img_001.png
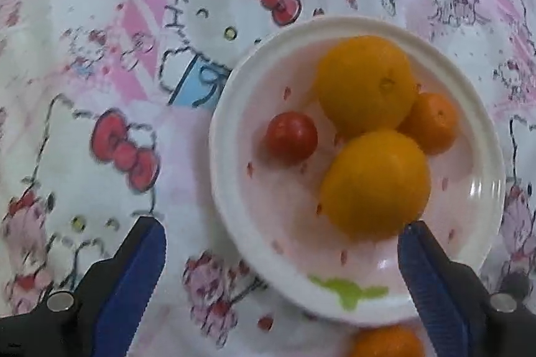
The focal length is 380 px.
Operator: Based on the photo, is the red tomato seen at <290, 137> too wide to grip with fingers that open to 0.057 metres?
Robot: no
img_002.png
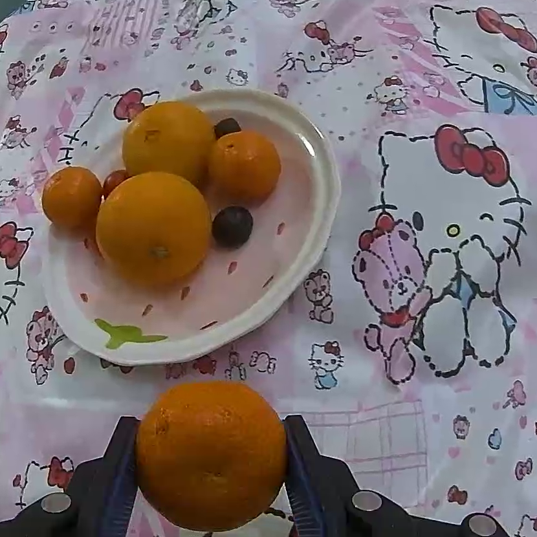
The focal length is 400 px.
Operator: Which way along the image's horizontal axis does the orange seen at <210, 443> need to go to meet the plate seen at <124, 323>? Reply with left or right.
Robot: left
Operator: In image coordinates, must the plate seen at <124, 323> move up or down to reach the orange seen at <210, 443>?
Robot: down
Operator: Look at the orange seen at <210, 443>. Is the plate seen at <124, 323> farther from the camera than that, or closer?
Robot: farther
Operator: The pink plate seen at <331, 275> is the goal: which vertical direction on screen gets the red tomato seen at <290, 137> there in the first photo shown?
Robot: down
